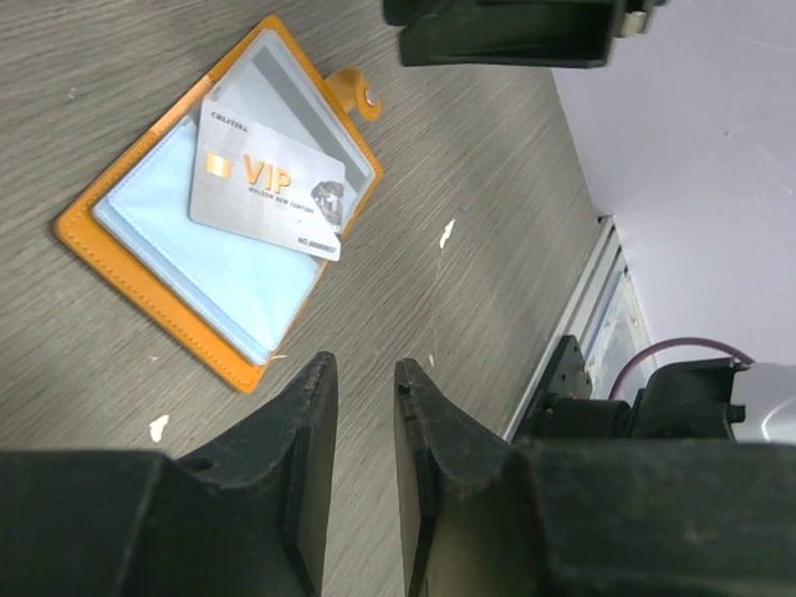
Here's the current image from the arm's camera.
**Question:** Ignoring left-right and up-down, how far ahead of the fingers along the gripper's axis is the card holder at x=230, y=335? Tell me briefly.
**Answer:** About 5.3 cm, forward only.

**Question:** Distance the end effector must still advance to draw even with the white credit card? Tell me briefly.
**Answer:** Approx. 11.9 cm.

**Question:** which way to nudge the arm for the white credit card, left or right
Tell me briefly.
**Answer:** It's left for the white credit card.

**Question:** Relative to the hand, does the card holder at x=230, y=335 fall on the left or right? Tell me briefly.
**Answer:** The answer is left.

